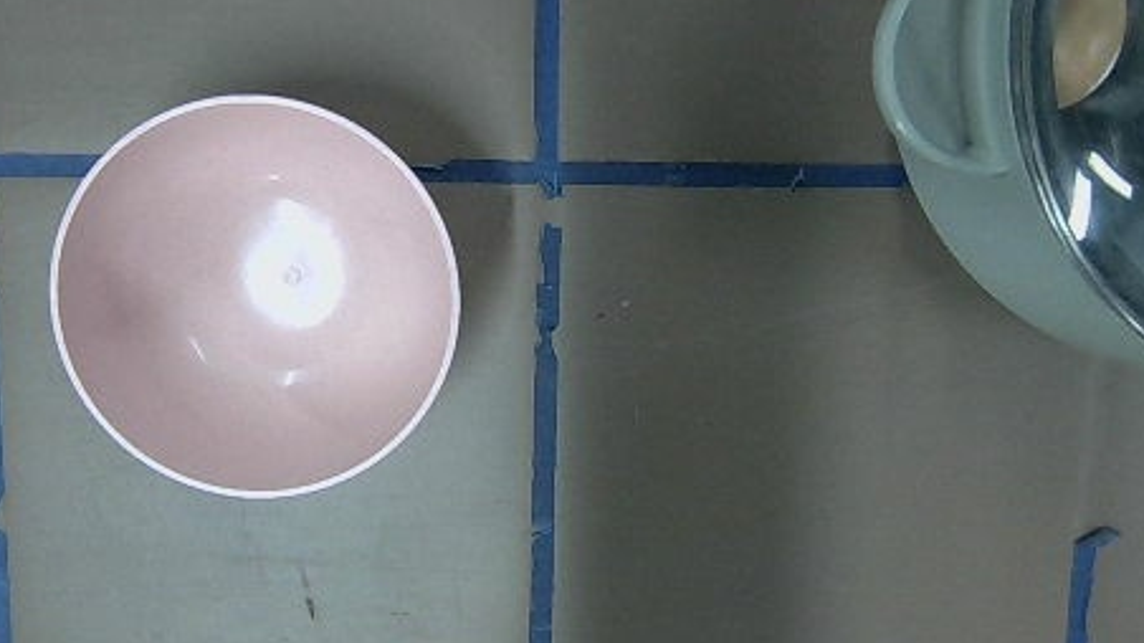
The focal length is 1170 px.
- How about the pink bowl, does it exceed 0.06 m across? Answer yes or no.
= Yes
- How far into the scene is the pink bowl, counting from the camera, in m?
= 0.488
